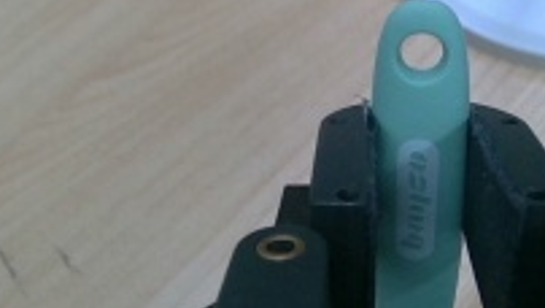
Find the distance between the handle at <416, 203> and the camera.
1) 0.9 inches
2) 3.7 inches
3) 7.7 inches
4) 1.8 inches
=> 2)
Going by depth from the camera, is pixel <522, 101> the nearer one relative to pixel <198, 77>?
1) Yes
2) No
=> 1)
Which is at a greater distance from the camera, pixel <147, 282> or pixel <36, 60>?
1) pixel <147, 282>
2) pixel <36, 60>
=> 2)
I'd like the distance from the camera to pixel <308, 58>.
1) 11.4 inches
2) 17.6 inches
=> 1)
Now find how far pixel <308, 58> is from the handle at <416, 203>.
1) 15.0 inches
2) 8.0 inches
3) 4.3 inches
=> 2)
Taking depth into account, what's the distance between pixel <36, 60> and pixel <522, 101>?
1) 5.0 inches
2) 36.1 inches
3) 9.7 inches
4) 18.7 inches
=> 3)
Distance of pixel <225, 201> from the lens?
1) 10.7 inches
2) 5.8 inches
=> 1)
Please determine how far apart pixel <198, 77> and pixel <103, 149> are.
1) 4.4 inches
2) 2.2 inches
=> 2)
